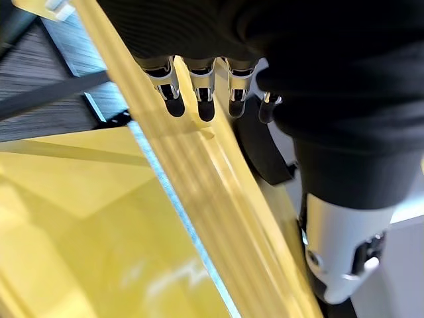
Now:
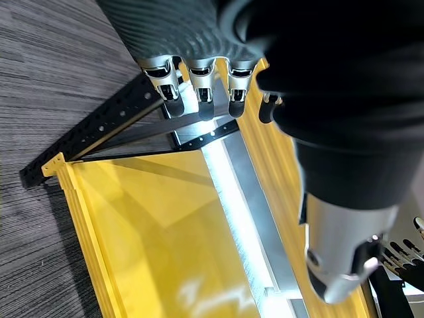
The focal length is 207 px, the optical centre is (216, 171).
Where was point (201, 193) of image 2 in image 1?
[132, 175]
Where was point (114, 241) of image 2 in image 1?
[6, 245]
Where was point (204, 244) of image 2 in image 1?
[141, 228]
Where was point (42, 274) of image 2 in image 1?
out of view
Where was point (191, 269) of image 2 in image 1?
[126, 258]
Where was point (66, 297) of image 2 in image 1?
out of view
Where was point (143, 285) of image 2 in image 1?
[59, 288]
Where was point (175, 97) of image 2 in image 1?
on the gripper
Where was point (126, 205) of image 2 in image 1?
[20, 200]
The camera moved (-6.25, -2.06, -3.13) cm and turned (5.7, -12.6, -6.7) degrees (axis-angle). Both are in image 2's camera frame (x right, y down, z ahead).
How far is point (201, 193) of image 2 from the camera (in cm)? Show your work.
In image 1: (132, 175)
Lens distortion: small
With the camera's turn undone = (132, 175) rotated by (-5.7, 12.6, 6.7) degrees = (180, 188)
Disparity in x = 180 − 201 = -21 px
Pixels from centre = 180 − 216 = -36 px
Depth = (focal length × move right − pixels from centre × move ahead) / disparity = (207 × (-6.25) − (-36) × (-3.13)) / (-21) = (-1293.75 − 112.68) / (-21) = -1406.43 / (-21) = 67.0 cm
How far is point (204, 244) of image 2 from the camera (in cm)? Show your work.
In image 1: (141, 228)
Lens distortion: small
With the camera's turn undone = (141, 228) rotated by (-5.7, 12.6, 6.7) degrees = (181, 241)
Disparity in x = 181 − 204 = -23 px
Pixels from centre = 181 − 216 = -35 px
Depth = (focal length × move right − pixels from centre × move ahead) / disparity = (207 × (-6.25) − (-35) × (-3.13)) / (-23) = (-1293.75 − 109.55) / (-23) = -1403.3 / (-23) = 61.0 cm
